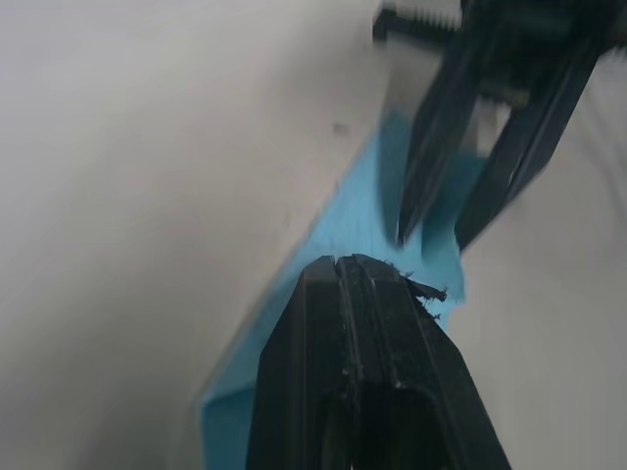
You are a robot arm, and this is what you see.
the spot at pixel column 435, row 149 observed depth (inches) = 5
the spot at pixel column 549, row 139 depth estimate (inches) = 5
straight-line distance the spot at pixel column 541, row 44 to the spot at pixel column 470, row 42 (inches) = 1
the spot at pixel column 366, row 258/the spot at pixel column 541, row 44 farther from lens = spot at pixel column 541, row 44
the spot at pixel column 408, row 254 range from camera (inches) = 5
distance the spot at pixel column 549, row 139 to the spot at pixel column 408, row 254 (inches) = 2
